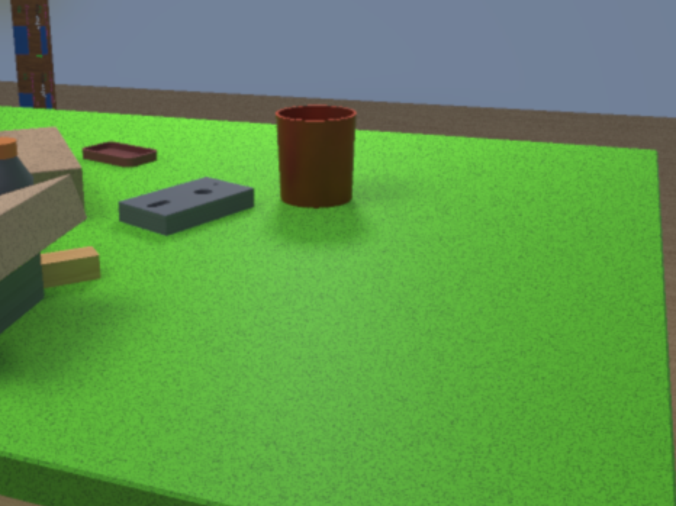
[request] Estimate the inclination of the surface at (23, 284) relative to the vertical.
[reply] Approx. 0 deg.
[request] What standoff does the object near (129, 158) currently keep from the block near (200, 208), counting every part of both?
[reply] Approx. 0.162 m.
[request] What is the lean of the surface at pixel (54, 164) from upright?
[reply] Approx. 88 deg.
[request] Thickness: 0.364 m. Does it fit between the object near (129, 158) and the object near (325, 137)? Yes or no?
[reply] No.
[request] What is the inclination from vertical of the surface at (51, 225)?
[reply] Approx. 19 deg.
